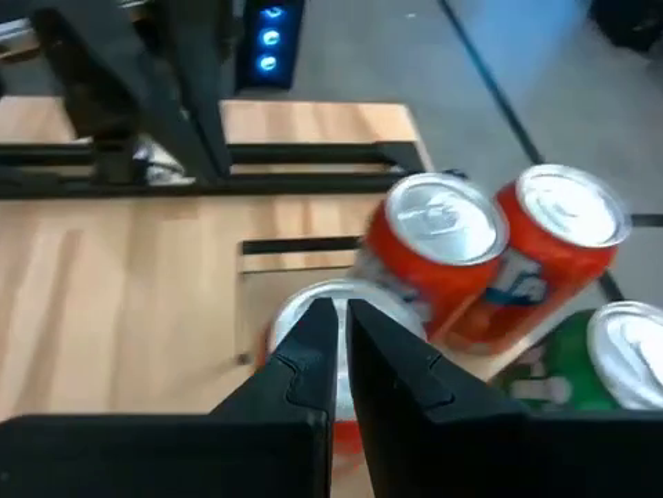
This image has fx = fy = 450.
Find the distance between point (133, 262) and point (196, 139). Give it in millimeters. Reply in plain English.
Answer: roughly 358 millimetres
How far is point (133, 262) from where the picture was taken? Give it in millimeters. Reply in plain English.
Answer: Depth: 468 millimetres.
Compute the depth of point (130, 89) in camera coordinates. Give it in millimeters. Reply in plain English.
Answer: 150 millimetres or so.
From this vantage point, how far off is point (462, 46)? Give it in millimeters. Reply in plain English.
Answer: 2563 millimetres, roughly.
